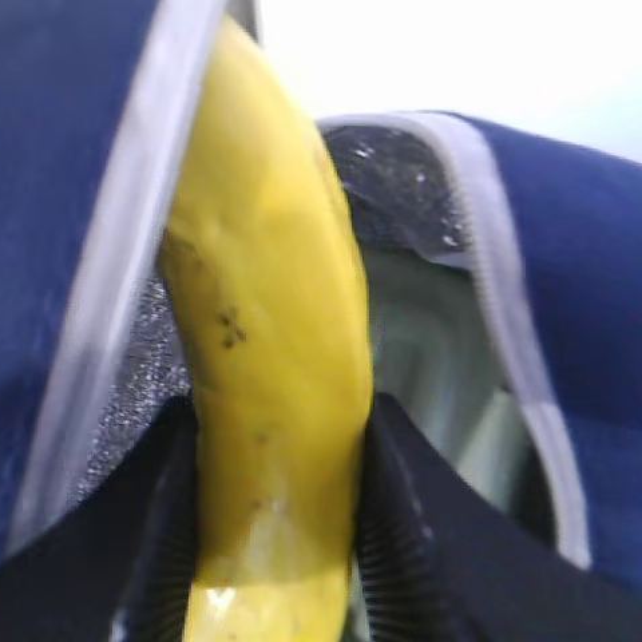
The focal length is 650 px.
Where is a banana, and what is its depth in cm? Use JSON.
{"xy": [260, 254], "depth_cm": 9.1}
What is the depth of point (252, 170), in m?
0.089
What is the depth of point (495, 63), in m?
0.265
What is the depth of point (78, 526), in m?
0.076
